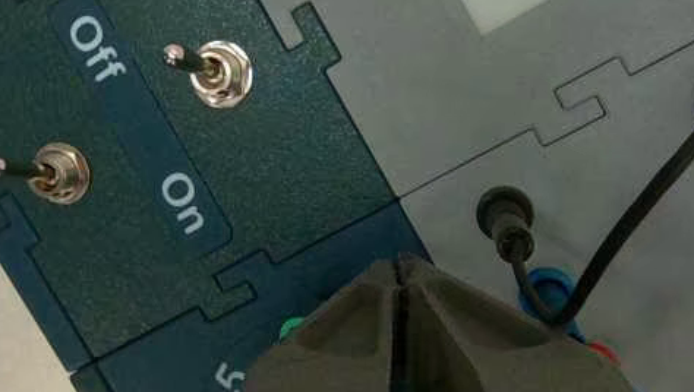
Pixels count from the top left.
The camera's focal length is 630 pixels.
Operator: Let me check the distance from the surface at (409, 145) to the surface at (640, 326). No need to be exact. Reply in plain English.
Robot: distance from the surface at (409, 145) to the surface at (640, 326) is roughly 7 centimeters
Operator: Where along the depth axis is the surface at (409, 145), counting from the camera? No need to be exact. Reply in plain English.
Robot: The depth of the surface at (409, 145) is 16 centimeters.
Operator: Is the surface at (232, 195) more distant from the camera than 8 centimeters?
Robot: yes
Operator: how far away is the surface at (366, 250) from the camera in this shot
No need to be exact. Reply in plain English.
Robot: The range from the camera to the surface at (366, 250) is 16 centimeters.
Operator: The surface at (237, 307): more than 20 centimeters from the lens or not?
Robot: no
